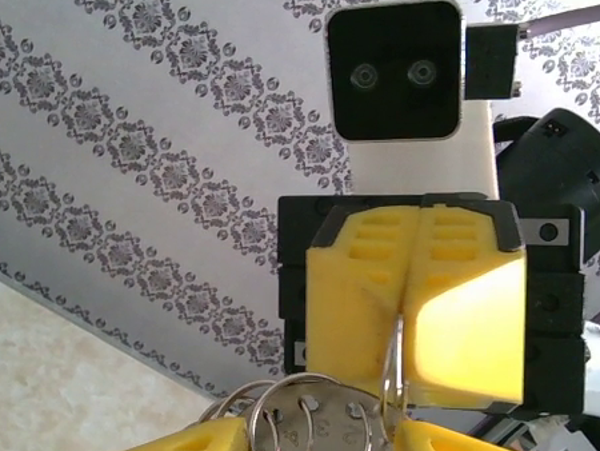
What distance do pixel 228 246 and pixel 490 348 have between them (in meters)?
0.60

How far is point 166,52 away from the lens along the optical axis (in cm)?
60.1

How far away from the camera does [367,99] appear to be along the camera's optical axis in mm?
174

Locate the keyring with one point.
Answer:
(302,430)

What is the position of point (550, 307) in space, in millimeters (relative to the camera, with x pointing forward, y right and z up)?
(165, 81, -26)

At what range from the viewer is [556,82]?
0.61 metres

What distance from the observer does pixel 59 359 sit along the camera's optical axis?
58.4 centimetres

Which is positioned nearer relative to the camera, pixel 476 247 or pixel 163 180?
pixel 476 247

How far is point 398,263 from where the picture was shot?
11.6 cm

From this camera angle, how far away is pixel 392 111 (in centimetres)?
17.3

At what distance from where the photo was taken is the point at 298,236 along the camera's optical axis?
0.602ft

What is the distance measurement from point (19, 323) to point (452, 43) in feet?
1.91

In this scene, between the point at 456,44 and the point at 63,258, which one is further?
the point at 63,258

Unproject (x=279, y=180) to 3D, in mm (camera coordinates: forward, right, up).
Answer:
(655, -25, 55)

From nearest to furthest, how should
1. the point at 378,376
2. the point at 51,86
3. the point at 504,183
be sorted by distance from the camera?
the point at 378,376 < the point at 504,183 < the point at 51,86

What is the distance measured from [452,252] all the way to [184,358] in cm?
68.4

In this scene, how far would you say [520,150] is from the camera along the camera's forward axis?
0.797 ft

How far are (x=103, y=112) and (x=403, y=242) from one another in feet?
1.88
